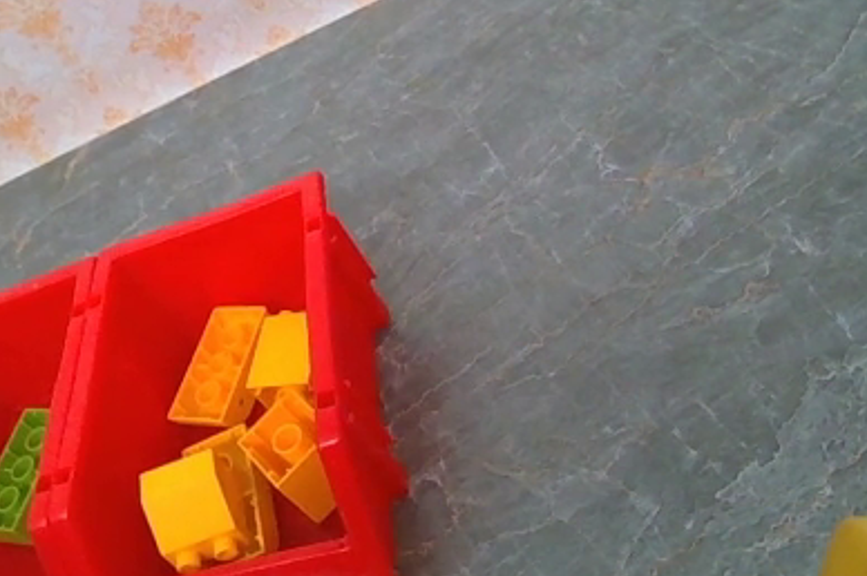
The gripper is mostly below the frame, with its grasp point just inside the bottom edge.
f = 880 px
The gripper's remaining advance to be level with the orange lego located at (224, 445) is 0.226 metres.
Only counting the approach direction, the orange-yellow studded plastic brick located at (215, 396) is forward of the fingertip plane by 0.264 metres.
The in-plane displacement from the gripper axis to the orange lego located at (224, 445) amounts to 0.067 metres to the left and 0.172 metres down.
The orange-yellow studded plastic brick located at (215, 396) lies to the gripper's left.
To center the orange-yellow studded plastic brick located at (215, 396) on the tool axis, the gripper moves 0.077 metres to the left and 0.174 metres down.
